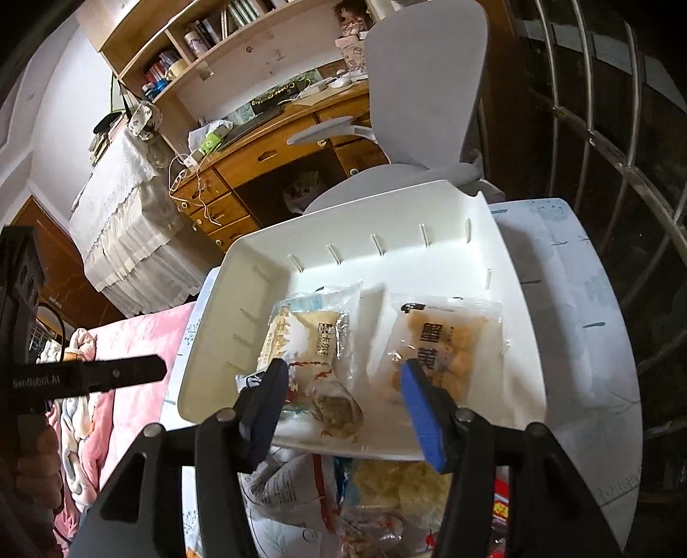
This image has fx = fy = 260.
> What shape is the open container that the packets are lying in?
Roughly rectangular
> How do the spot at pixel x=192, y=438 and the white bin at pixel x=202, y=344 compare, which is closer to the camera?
the spot at pixel x=192, y=438
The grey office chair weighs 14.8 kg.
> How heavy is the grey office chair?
14.8 kg
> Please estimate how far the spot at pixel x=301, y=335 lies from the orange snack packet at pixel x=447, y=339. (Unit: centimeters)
14.5 centimeters
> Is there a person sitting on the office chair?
No, the chair is empty.
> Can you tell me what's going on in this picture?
A gripper with two dark fingers is held over a table with packaged goods in and in front of a white plastic bin, with a grey chair, a wooden desk and shelves behind it.
